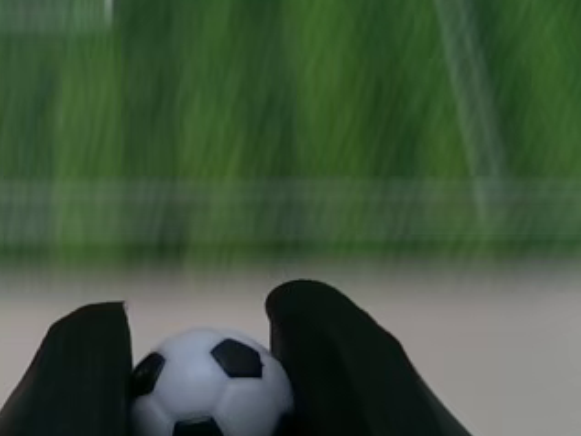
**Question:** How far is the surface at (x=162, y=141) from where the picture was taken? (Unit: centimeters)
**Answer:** 15.0

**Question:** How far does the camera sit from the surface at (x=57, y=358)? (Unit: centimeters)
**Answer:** 7.6

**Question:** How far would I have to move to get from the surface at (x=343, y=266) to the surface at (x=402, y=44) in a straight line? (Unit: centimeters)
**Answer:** 5.5

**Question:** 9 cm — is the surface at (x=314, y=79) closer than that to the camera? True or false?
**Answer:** false

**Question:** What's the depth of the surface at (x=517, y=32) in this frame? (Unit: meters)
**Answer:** 0.174

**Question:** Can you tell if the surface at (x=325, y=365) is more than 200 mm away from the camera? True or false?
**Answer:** false

